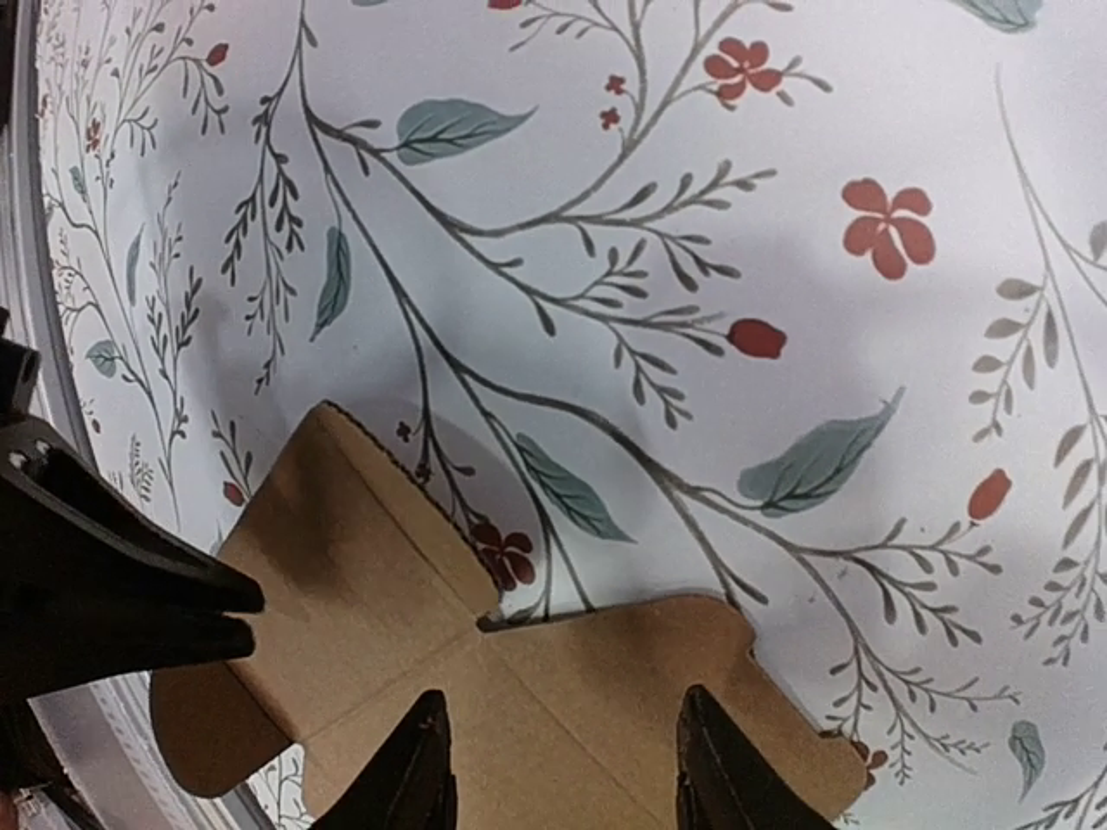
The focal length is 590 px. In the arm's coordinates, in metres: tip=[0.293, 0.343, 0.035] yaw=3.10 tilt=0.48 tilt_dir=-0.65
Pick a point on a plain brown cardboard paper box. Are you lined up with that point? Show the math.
Plain brown cardboard paper box: at (563, 708)
Going straight down, the gripper lands at: (600, 661)
Error right in the image ≈ -0.008 m
Error up in the image ≈ -0.015 m
Image right, in the arm's axes = (cos(yaw), sin(yaw)) = (cos(3.10), sin(3.10)) = (-0.999, 0.042)
Image up, in the arm's axes = (-sin(yaw), cos(yaw)) = (-0.042, -0.999)
Move = error right × image right + error up × image up = -0.008 × (-0.999, 0.042) + (-0.015) × (-0.042, -0.999) = (0.009, 0.015) m
Target = tip + move = (0.293, 0.343) + (0.009, 0.015) = (0.302, 0.358) m
Distance to move = √(0.009² + 0.015²) = 0.017 m
Lined up (within 0.02 m)? 0.017 < 0.02, so yes
